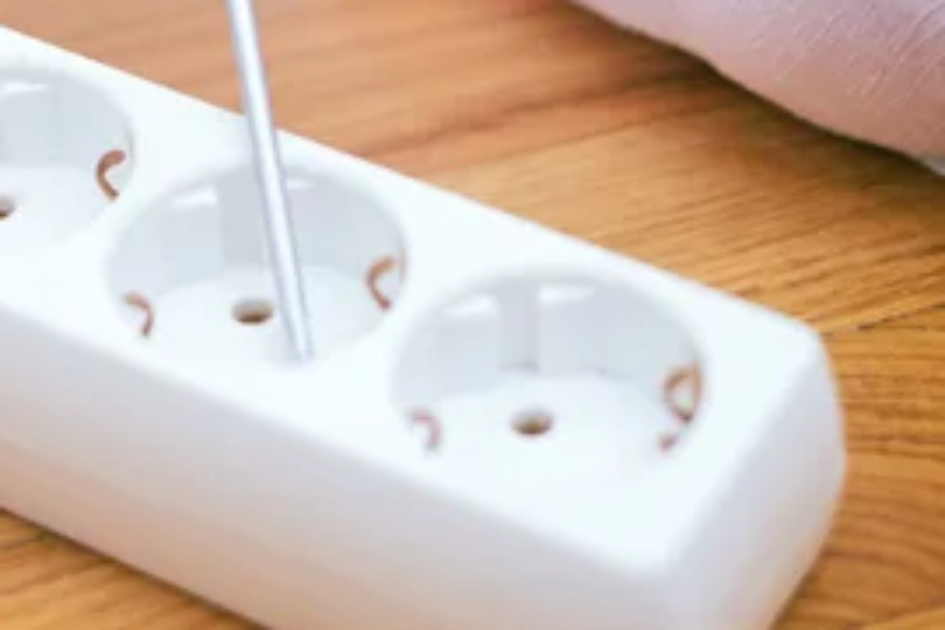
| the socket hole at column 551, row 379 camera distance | 60.5 centimetres. |
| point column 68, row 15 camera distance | 72.0 centimetres. |
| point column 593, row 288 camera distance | 59.8 centimetres. |
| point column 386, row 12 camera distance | 71.3 centimetres. |
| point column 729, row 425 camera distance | 56.8 centimetres. |
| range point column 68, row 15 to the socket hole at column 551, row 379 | 14.0 centimetres. |
